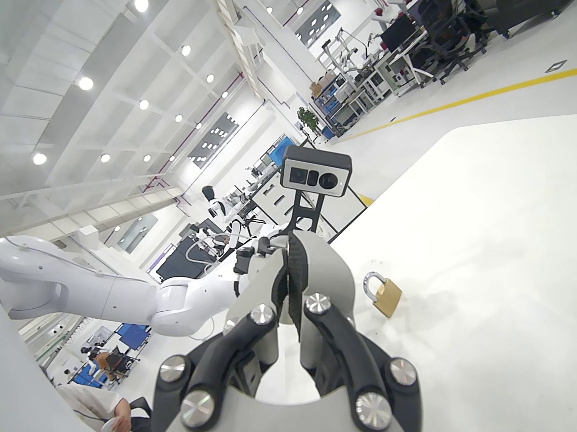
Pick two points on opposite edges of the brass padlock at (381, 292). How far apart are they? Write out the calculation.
Actual size: about 4.2 cm
Opposite edges: (372, 302), (392, 281)
Size in pixels = sqrt((392 - 372)^2 + (302 - 281)^2) = 29 px
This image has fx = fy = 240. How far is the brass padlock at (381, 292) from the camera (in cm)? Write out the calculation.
Depth = focal length * actual size / size in pixels = 240 * 4.2 / 29 = 34.8 cm
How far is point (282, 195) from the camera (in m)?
2.075
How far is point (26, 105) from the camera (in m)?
2.414
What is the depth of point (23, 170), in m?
2.993
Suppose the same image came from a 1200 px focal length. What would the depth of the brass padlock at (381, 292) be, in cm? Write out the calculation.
Depth = focal length * actual size / size in pixels = 1200 * 4.2 / 29 = 173.8 cm
